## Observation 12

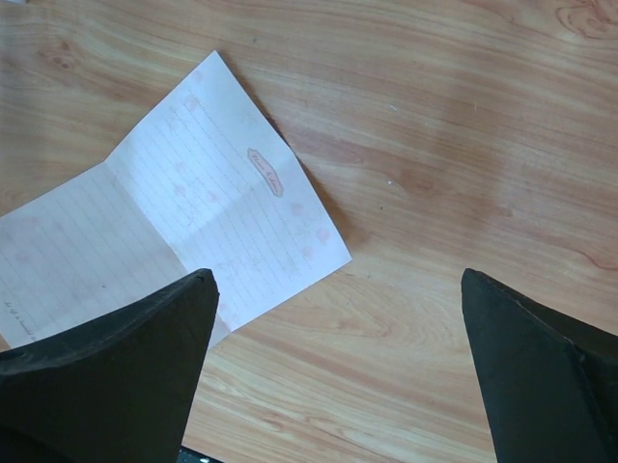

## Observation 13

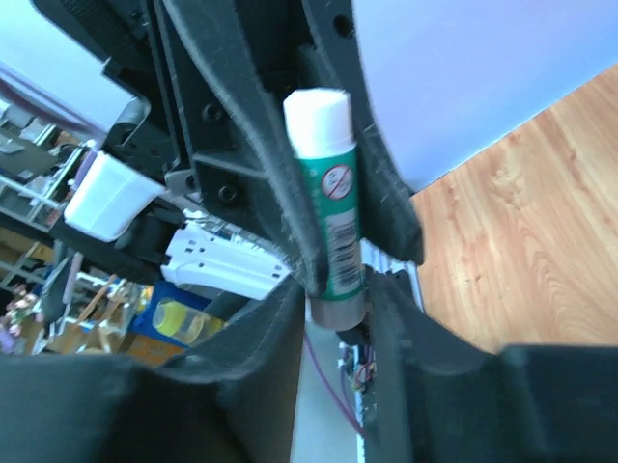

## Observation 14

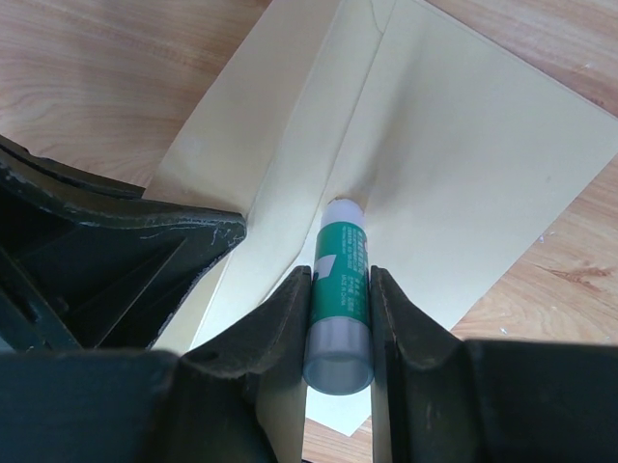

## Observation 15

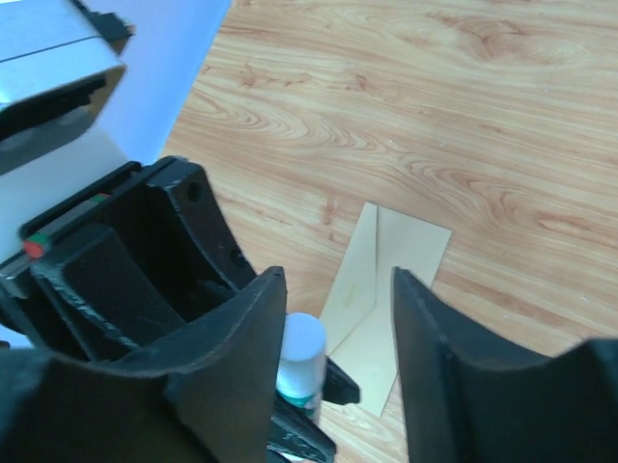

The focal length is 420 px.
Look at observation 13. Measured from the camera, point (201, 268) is 48.3 centimeters away.
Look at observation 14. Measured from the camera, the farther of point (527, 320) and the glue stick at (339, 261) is point (527, 320).
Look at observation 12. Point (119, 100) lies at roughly 26.2 centimeters from the camera.
